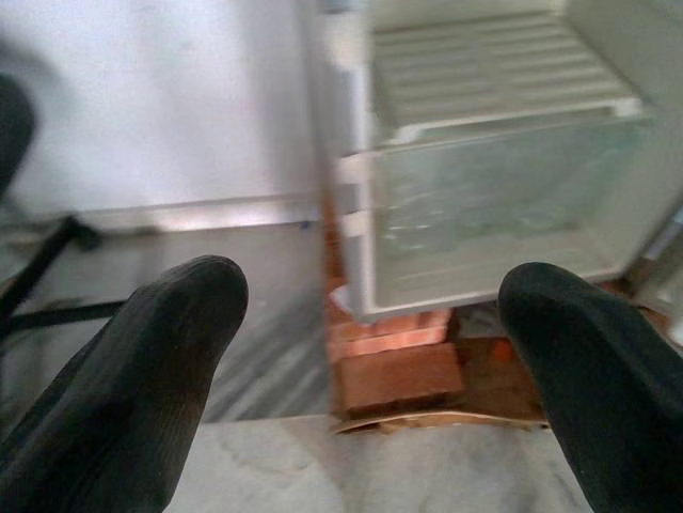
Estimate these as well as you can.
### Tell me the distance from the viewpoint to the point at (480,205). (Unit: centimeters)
It's about 64.9cm away.

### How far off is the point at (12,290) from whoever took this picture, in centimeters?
It's roughly 88.2cm from the lens.

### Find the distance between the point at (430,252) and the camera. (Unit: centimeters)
The depth is 69.8cm.

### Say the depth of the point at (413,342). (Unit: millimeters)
I'd estimate 787mm.

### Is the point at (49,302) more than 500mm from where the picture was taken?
Yes

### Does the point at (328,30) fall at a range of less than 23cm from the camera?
No

